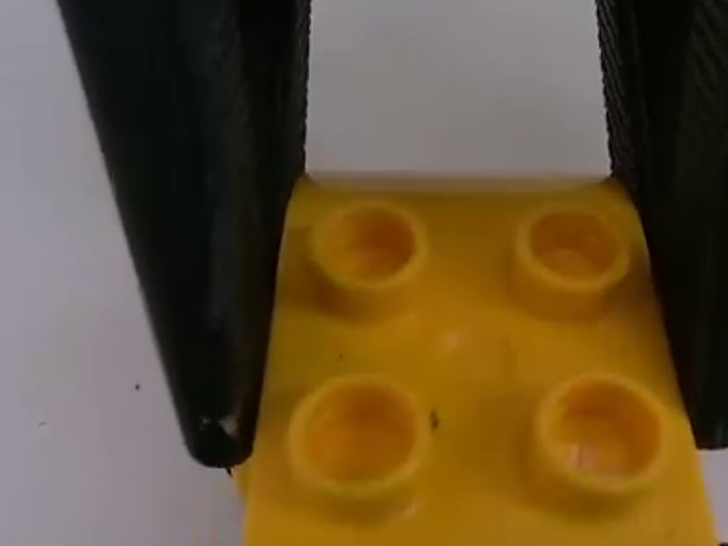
### depth of the surface at (x=345, y=107)
Give it in cm. Roughly is fine.
Looks like 17 cm.

### Depth of the surface at (x=655, y=321) from the viewer? Give it in cm. Roughly is fine.
Depth: 6 cm.

### farther from camera: the surface at (x=461, y=313) than the surface at (x=596, y=116)?
no

